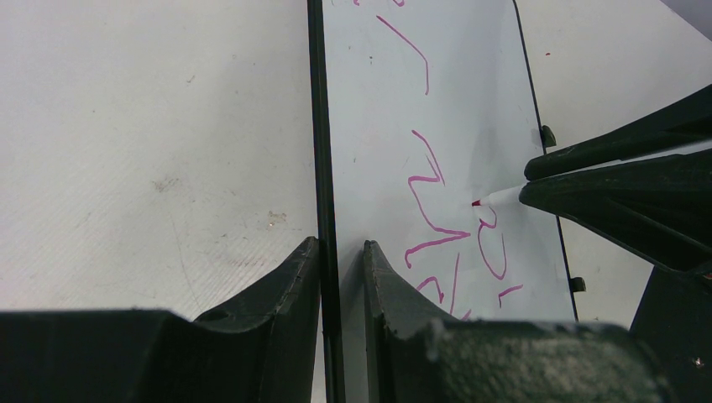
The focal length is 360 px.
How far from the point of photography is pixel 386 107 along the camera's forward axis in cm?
18.0

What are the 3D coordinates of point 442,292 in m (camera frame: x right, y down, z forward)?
(0.044, 0.043, 0.182)

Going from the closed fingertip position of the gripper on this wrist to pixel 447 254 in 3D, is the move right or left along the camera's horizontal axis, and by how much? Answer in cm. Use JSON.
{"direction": "right", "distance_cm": 5.4}

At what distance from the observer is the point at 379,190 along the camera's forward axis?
0.163 metres

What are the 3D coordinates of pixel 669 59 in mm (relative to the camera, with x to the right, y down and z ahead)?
(433, -201, 492)

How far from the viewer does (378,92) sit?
0.177 m

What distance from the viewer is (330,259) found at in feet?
0.442

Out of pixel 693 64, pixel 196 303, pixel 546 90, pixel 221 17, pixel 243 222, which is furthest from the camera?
pixel 693 64

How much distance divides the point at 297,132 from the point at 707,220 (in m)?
0.291

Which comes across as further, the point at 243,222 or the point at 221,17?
the point at 221,17

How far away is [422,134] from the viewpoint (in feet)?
0.648

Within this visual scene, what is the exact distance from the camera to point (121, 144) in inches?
12.02

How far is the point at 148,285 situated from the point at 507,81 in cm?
33.8

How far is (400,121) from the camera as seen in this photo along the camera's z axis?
0.606 ft

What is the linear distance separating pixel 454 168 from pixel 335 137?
9.4cm

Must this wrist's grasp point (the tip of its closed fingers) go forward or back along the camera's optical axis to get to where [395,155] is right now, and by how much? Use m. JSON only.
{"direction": "forward", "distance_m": 0.026}

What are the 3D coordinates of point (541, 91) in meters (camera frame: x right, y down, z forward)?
(0.221, -0.134, 0.423)

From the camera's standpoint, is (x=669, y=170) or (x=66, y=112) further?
(x=66, y=112)

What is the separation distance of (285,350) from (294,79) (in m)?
0.333

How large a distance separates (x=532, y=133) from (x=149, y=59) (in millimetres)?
354

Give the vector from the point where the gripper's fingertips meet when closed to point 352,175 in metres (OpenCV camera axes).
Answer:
(0.004, -0.030, 0.003)

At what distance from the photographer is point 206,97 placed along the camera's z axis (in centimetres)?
33.3

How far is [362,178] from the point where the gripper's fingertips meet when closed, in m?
0.031

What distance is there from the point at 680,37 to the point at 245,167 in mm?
622

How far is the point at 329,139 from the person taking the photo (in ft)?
0.485

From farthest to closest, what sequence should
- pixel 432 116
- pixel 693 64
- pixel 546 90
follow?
pixel 693 64 → pixel 546 90 → pixel 432 116
